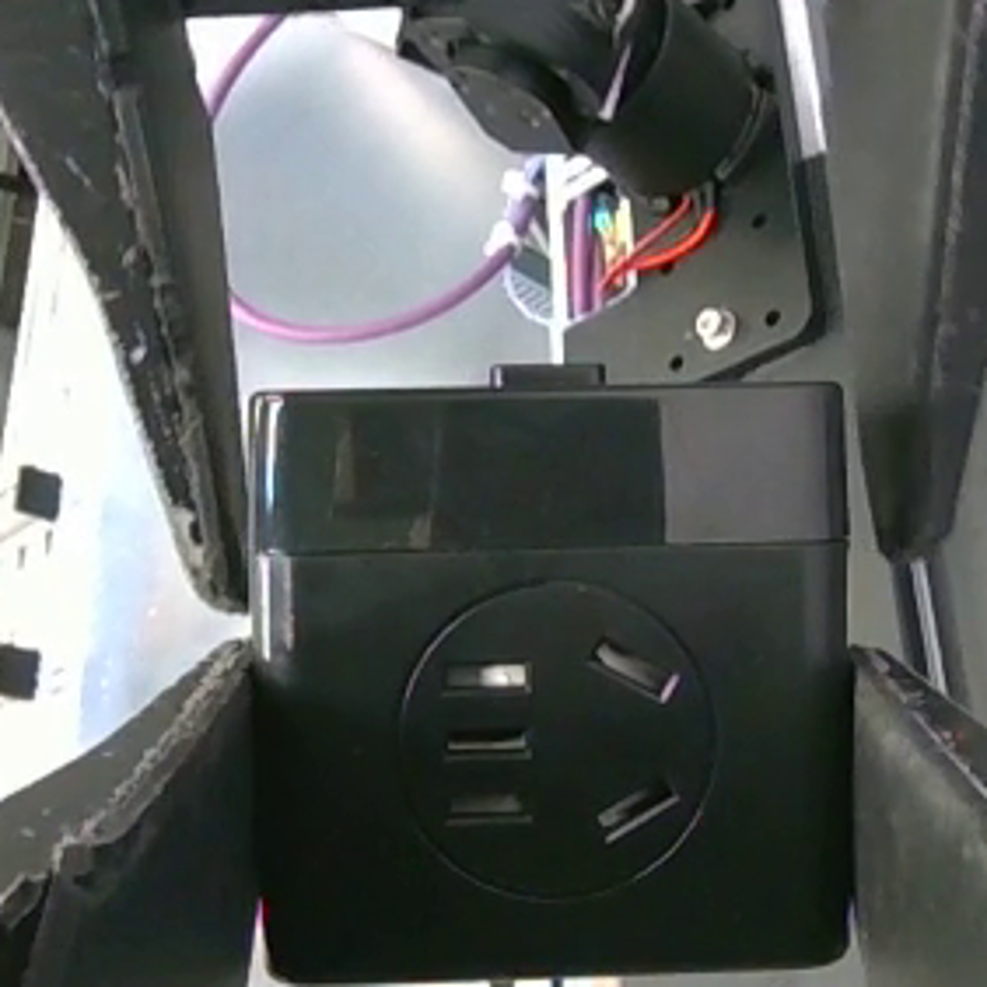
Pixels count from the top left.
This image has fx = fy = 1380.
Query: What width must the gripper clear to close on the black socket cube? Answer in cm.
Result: 5.7
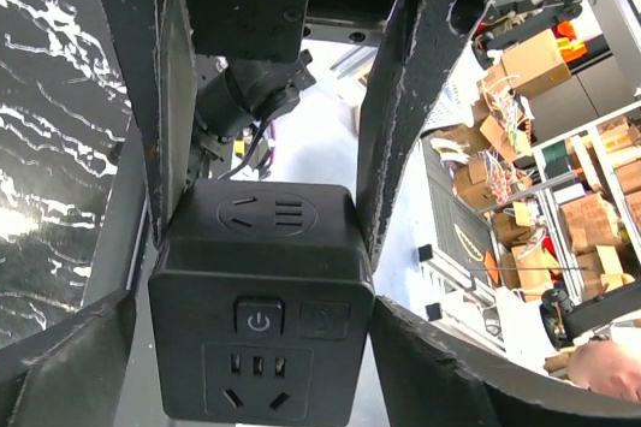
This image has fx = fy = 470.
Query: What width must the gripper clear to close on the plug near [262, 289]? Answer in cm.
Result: 5.7
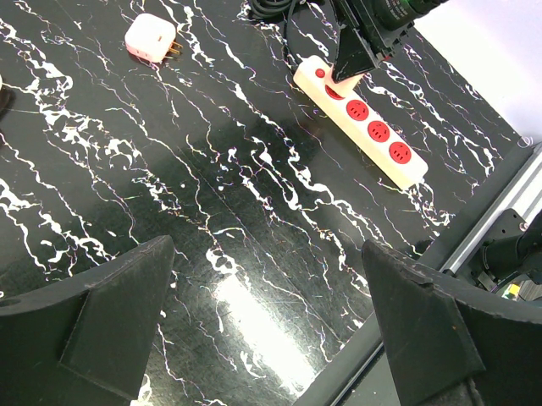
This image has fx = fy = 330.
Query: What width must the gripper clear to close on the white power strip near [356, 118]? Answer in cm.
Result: 5.3
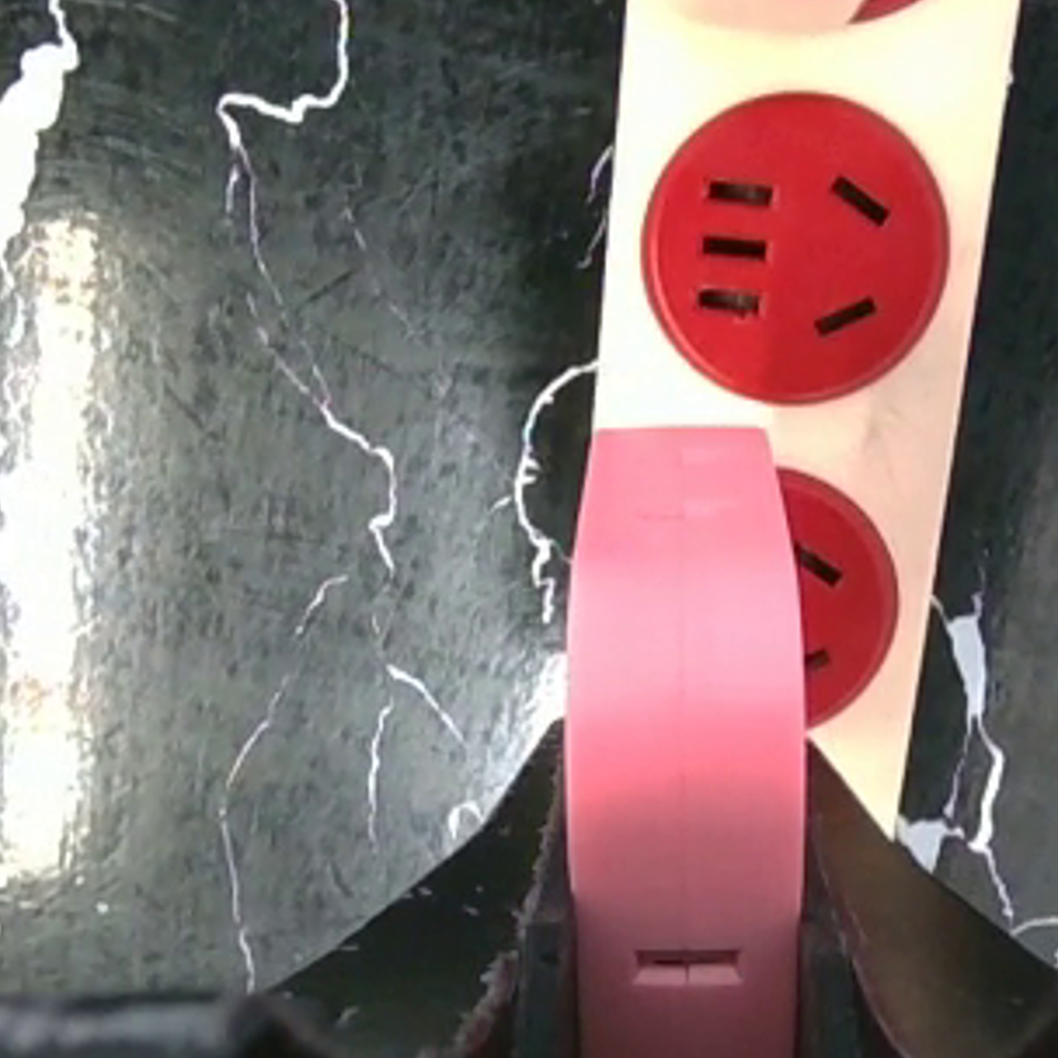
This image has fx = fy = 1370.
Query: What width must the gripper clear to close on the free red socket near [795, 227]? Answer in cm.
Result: 3.6
